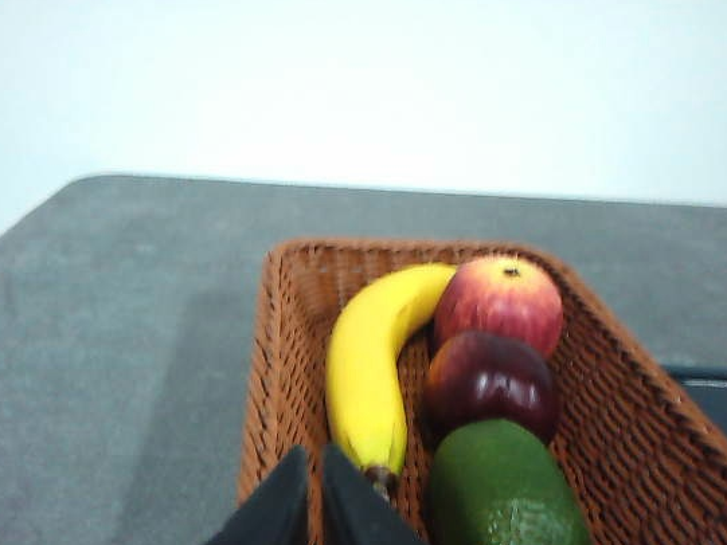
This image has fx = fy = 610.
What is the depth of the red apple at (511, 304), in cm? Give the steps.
Physical span ~ 6.6 cm
Endpoints: (443, 296), (563, 311)
Span in pixels = sqrt((563 - 443)**2 + (311 - 296)**2) = 121 px
Depth = focal length * physical span / span in pixels = 610 * 6.6 / 121 = 33.3 cm
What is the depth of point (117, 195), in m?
0.673
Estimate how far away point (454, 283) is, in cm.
35.4
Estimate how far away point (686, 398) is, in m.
0.274
